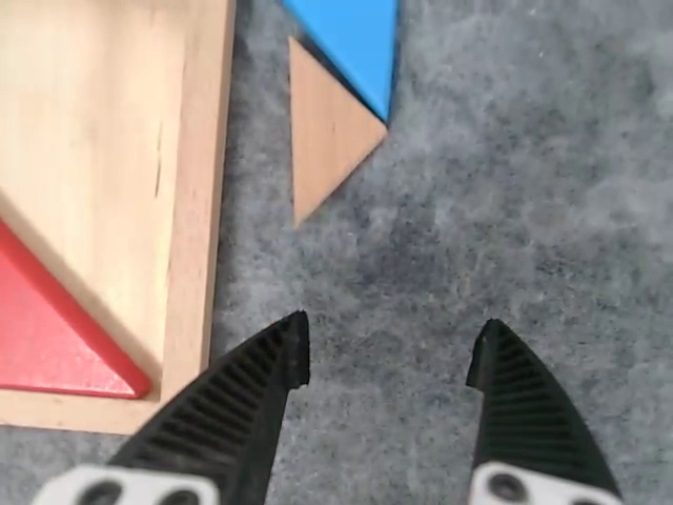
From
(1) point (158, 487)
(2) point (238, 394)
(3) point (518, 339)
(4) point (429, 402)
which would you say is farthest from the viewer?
(4) point (429, 402)

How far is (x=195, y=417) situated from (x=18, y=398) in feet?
0.224

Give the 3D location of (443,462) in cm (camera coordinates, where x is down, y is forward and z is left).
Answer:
(6.1, 14.0, -2.8)

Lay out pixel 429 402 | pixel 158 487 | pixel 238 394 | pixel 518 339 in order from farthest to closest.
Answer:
1. pixel 429 402
2. pixel 518 339
3. pixel 238 394
4. pixel 158 487

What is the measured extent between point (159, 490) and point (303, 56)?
0.099 m

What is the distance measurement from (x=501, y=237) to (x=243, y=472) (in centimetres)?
9.2

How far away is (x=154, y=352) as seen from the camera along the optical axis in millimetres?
131

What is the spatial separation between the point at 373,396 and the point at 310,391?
18mm

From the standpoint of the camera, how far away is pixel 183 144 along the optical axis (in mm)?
119

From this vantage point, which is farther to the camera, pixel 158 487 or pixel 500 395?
pixel 500 395

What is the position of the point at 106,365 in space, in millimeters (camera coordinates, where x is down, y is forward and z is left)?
(29, 123, 62)

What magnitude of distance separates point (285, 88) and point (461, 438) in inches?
4.36

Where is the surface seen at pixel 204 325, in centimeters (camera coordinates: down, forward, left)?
(1.9, 12.4, 3.7)

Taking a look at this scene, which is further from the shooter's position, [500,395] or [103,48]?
[103,48]

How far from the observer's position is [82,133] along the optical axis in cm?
12.5

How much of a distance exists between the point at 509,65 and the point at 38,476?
0.175 m

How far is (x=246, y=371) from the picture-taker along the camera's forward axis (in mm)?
101

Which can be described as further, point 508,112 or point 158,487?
point 508,112

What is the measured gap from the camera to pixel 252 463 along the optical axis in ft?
0.268

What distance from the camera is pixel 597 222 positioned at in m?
0.135

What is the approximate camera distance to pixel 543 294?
0.446 feet

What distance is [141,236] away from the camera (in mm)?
128

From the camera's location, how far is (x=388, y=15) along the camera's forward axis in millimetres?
119
